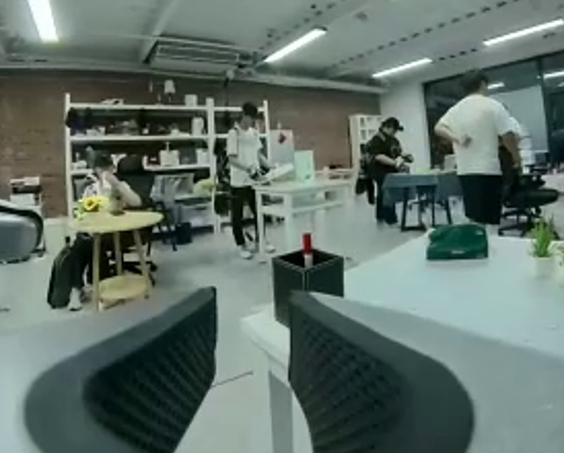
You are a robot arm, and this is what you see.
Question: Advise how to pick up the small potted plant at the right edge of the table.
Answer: Grip the pot gently, keep it upright.

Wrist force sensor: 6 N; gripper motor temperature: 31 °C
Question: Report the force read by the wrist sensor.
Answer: The wrist force sensor reads 6 N.

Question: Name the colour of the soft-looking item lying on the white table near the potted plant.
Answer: It is dark green.

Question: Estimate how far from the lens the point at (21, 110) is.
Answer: 3.18 m

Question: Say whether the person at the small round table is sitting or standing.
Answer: The person at the round table is sitting.

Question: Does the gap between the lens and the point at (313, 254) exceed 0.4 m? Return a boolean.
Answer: true

